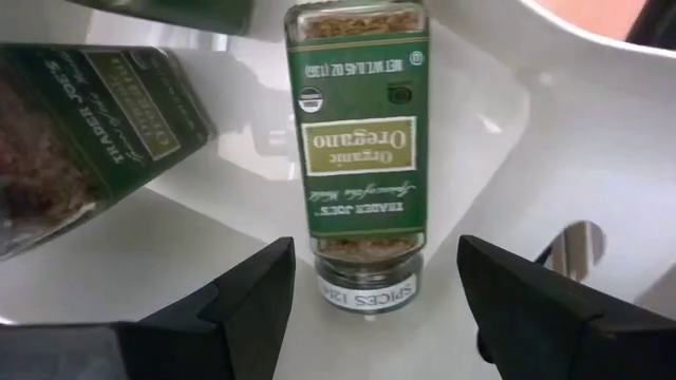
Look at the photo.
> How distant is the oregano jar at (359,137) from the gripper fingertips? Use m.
0.037 metres away.
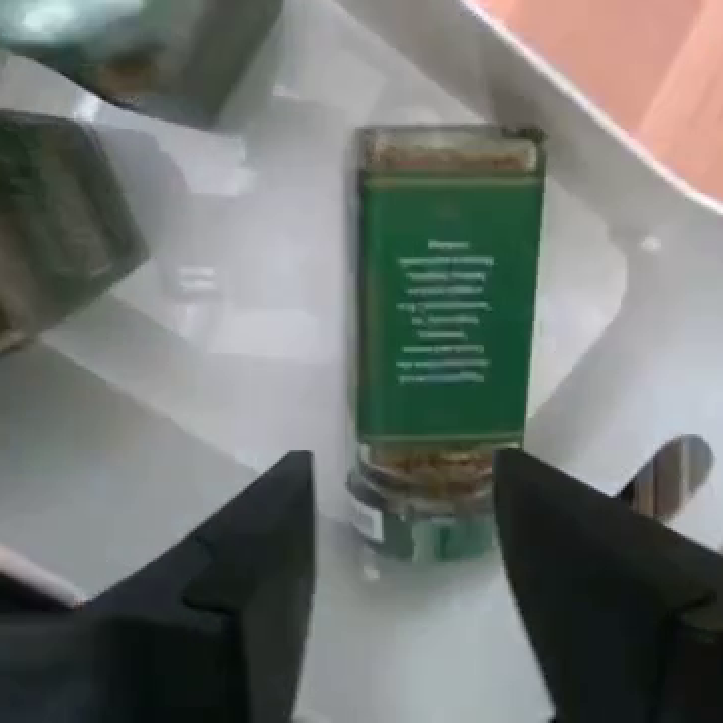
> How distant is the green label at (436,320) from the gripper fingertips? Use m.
0.057 metres away.
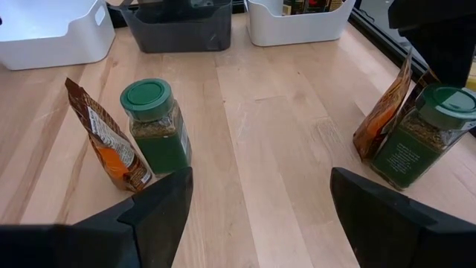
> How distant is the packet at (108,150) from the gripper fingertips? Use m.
0.159 metres away.
